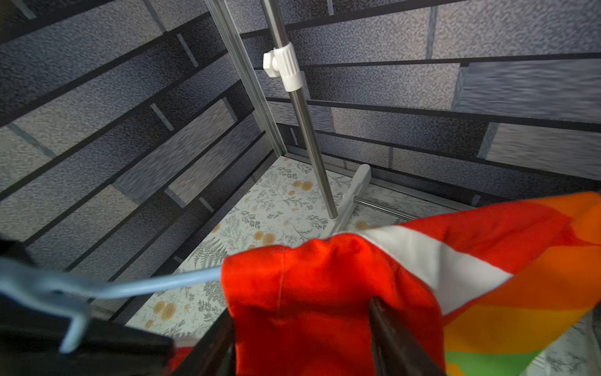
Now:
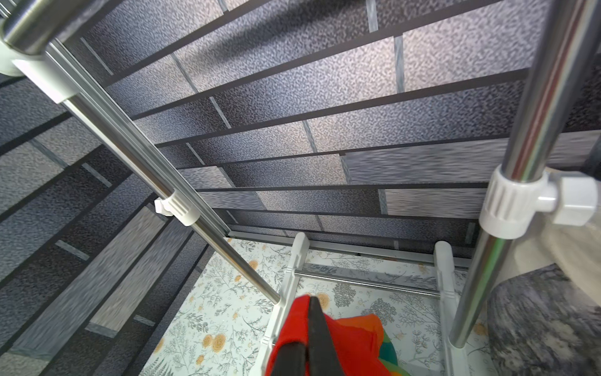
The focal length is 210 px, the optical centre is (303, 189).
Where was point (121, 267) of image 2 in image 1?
[195, 149]
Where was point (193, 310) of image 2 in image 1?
[247, 209]
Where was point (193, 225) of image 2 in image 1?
[294, 94]
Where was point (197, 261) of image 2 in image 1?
[254, 170]
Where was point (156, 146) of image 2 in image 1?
[241, 36]
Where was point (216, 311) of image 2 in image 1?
[268, 215]
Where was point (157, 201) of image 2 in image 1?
[265, 55]
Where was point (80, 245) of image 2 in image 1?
[168, 115]
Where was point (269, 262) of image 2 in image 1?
hidden
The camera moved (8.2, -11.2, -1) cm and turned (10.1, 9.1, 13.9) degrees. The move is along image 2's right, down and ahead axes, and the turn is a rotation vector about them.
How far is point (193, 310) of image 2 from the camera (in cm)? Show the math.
In image 1: (247, 209)
Lens distortion: small, but non-square pixels can throw off triangulation
Estimated depth ≈ 65.0 cm
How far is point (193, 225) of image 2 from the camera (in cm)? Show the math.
In image 1: (294, 94)
Lens distortion: small, but non-square pixels can throw off triangulation
Estimated depth ≈ 32.4 cm
